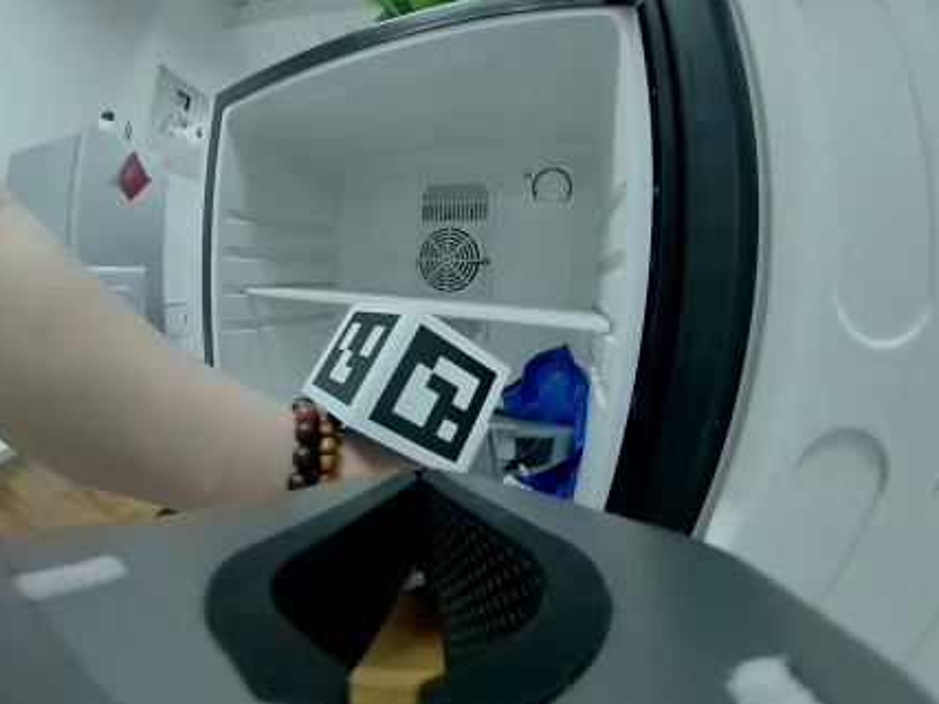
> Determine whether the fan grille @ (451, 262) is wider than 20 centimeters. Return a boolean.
False
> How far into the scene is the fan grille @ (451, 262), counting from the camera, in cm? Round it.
Approximately 41 centimeters
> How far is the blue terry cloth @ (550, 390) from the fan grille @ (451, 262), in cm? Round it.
Approximately 21 centimeters
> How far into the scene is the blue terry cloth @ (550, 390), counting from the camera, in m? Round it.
Approximately 0.27 meters
